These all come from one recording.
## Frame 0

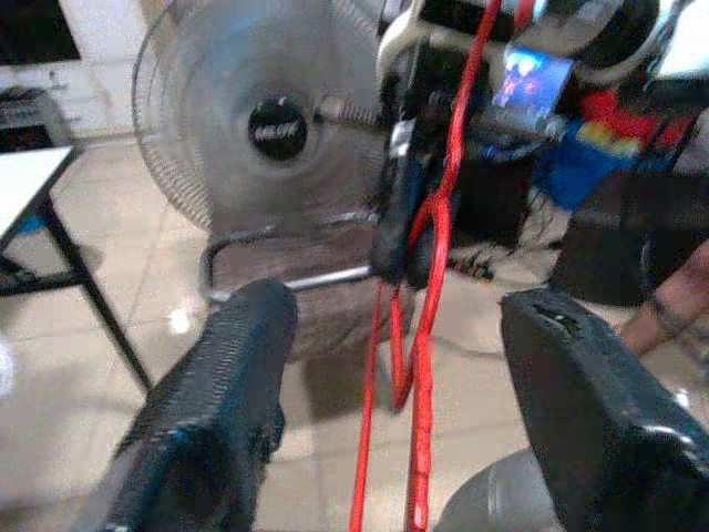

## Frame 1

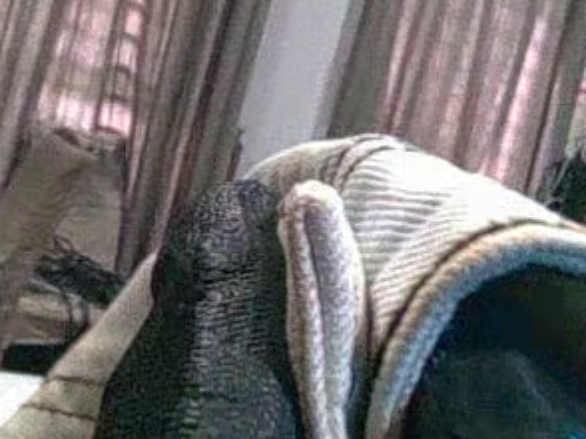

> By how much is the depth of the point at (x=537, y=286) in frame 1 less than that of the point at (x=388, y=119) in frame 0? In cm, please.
14.8cm
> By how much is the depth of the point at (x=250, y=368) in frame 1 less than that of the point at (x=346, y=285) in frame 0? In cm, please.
83.4cm
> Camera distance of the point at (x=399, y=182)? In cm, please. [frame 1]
9.0cm
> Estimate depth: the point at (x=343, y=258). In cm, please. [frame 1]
7.1cm
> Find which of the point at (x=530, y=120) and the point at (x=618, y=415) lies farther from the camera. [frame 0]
the point at (x=530, y=120)
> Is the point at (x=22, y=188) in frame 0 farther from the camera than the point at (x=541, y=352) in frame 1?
yes
